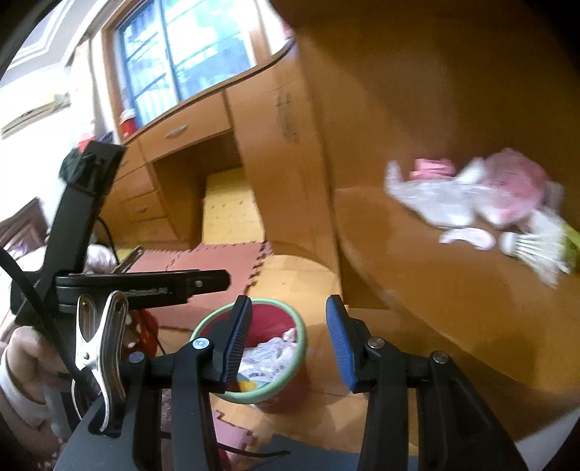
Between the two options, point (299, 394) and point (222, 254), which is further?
point (222, 254)

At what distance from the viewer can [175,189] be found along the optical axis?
1.20 metres

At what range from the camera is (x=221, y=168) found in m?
1.37

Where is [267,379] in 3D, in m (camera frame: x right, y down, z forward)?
(-0.045, 0.267, 0.376)

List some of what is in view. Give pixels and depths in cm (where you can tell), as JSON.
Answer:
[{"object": "curved wooden desk", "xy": [452, 290], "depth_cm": 16.1}, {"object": "white shuttlecock", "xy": [533, 249]}]

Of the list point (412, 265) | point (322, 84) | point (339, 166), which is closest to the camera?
point (412, 265)

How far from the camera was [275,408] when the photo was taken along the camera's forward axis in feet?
1.56

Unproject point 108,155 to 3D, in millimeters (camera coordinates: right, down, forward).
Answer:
(-114, -54, 97)

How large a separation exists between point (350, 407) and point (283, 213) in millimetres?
712

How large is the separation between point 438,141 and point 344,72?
0.644 feet

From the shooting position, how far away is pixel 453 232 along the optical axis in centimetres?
21.9

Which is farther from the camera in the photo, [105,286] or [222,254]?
[222,254]

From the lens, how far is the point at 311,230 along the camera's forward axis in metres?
0.80

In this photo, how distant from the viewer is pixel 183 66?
1172 mm

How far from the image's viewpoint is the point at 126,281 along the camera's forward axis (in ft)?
0.30

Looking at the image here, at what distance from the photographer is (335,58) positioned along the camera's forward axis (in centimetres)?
27.2

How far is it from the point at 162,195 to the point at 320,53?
3.795ft

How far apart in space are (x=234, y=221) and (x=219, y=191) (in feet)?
0.81
